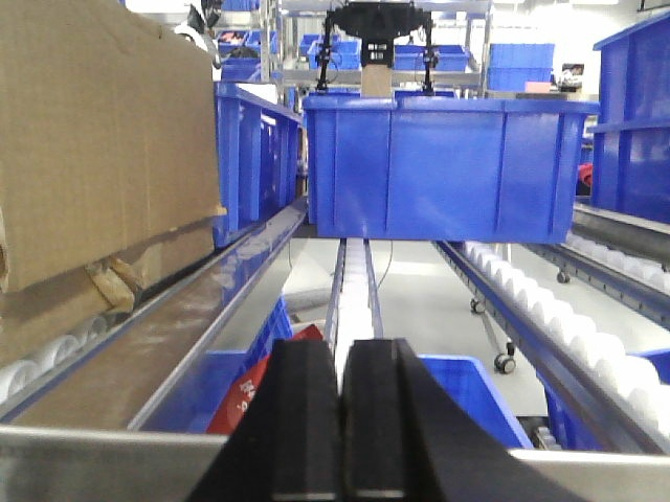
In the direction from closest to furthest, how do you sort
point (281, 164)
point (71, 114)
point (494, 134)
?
point (71, 114)
point (494, 134)
point (281, 164)

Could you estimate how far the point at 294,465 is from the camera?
71 mm

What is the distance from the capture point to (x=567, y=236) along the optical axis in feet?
2.22

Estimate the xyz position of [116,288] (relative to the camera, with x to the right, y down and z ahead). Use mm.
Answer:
(-124, 31, 297)

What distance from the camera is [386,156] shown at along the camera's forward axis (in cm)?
63.8

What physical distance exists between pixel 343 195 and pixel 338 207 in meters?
0.02

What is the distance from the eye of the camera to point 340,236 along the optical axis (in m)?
0.67

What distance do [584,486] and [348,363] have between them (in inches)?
4.19

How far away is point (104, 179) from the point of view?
0.970 feet

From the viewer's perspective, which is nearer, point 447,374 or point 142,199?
point 142,199

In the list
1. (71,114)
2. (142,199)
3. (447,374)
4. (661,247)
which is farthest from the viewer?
(447,374)

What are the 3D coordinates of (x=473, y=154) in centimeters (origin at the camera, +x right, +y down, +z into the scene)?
(16.7, -9.6, 61.9)

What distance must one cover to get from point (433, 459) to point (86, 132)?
263mm

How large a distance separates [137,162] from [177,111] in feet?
0.30

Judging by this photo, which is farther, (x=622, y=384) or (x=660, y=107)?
(x=660, y=107)

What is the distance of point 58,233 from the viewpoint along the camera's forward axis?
25.2cm

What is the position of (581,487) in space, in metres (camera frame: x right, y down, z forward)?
(0.075, 0.077, 0.158)

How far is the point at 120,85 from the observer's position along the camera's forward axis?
1.029ft

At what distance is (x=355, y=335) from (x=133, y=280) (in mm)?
145

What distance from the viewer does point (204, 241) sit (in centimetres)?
50.3

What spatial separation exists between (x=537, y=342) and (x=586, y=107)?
0.34 meters

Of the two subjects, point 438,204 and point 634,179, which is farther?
point 634,179

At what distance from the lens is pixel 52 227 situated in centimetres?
24.7
